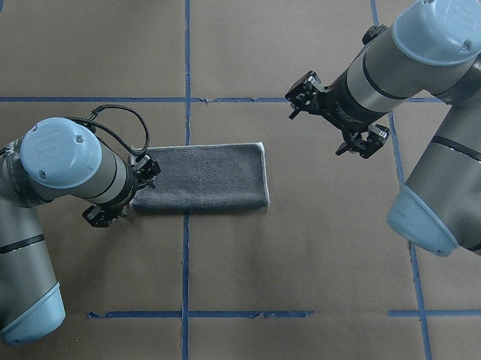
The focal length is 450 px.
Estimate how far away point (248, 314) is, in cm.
76.0
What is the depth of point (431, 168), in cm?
46.7
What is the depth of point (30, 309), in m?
0.51
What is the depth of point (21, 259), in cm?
51.0
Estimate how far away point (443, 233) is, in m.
0.46
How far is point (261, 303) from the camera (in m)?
0.76
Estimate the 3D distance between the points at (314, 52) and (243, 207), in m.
0.37
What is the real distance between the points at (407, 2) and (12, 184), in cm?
89.0
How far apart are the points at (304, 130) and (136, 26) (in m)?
0.41
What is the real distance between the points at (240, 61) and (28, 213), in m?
0.56
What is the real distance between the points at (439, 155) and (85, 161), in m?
0.37
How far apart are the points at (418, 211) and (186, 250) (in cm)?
42.5
